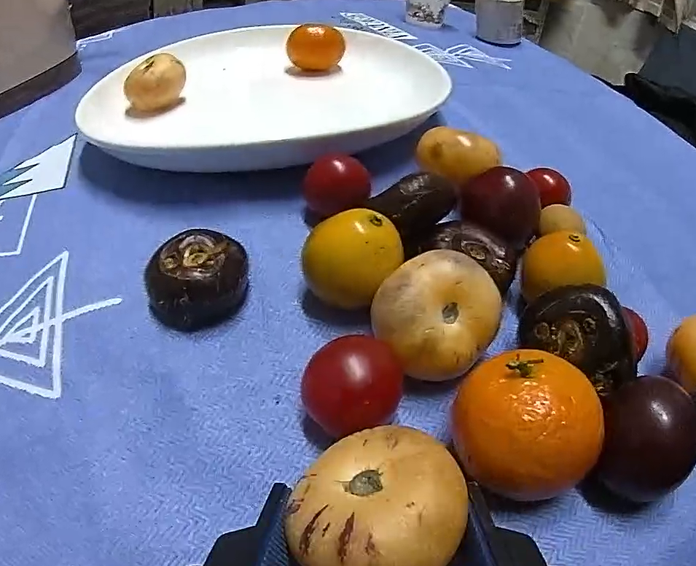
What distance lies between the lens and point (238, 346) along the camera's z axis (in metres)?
0.16

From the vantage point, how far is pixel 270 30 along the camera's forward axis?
375 mm

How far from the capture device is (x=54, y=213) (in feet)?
0.74

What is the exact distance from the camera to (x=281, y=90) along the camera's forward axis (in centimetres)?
32.5

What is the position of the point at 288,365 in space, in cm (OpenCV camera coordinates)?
(-2.1, 2.9, 15.5)

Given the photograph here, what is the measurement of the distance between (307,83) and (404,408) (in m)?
0.28

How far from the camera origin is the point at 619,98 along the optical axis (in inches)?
17.96

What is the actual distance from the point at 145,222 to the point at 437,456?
0.603ft

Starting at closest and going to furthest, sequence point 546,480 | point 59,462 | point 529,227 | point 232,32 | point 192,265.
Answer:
point 546,480 < point 59,462 < point 192,265 < point 529,227 < point 232,32

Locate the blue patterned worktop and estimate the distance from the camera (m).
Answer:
(9,454), 0.121 m

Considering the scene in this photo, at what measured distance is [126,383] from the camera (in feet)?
0.48

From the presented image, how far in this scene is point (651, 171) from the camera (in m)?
0.31

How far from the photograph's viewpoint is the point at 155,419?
0.449 ft

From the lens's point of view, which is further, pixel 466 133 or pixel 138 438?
pixel 466 133

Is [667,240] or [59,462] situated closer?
[59,462]

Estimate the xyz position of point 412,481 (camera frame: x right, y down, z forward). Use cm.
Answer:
(1.5, 4.5, 9.4)

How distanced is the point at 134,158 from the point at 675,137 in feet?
1.74
